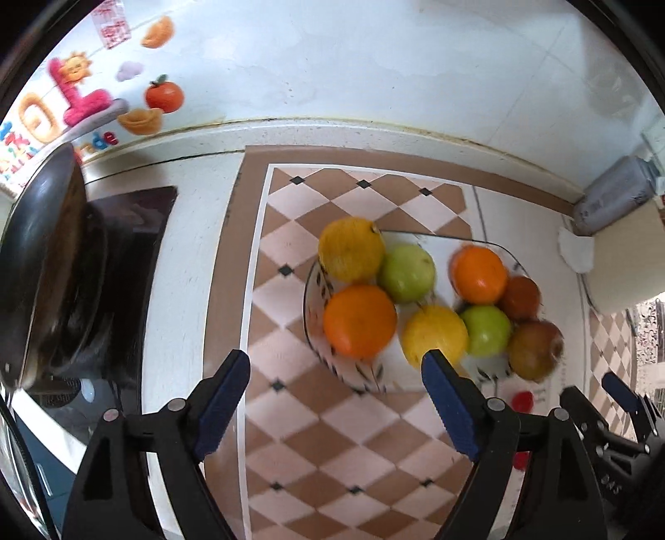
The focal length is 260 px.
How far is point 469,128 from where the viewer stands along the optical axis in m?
0.26

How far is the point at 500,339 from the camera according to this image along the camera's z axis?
0.666ft

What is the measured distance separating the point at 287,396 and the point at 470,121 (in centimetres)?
39.7

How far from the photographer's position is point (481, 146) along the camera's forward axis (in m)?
0.29

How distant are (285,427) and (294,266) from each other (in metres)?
0.17

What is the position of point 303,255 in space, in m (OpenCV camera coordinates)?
(-0.033, -0.029, 0.273)

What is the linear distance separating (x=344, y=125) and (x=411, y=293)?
226 mm

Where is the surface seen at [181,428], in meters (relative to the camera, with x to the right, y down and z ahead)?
(-0.049, 0.047, 0.061)

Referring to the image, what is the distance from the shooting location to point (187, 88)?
0.20 meters

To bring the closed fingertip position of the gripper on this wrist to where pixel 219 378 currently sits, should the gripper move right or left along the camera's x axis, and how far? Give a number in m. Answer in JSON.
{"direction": "left", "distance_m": 0.045}

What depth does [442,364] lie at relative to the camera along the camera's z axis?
0.10 metres

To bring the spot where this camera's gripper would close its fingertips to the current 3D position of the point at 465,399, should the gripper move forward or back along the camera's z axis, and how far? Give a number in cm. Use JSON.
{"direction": "back", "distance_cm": 5.6}

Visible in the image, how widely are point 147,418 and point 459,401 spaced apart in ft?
0.36

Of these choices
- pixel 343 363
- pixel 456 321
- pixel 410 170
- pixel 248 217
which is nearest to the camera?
pixel 456 321

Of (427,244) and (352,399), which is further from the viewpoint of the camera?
(427,244)

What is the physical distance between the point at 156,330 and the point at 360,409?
244mm

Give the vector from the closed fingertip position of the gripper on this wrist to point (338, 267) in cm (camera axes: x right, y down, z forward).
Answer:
(0.4, -4.6, 7.5)

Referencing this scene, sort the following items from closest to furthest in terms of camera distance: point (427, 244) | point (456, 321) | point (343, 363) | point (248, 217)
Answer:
point (456, 321)
point (343, 363)
point (427, 244)
point (248, 217)

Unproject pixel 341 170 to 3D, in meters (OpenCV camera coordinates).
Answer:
(0.009, -0.145, 0.307)

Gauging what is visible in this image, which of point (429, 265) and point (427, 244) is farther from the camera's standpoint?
point (427, 244)

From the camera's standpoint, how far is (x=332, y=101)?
250 mm

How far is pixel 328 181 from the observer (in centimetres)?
30.1

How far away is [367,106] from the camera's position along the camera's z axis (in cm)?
25.7

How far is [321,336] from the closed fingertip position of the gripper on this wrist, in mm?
102

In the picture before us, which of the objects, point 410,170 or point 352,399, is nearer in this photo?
point 352,399

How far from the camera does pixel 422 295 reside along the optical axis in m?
0.22

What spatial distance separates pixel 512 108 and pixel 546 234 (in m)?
0.21
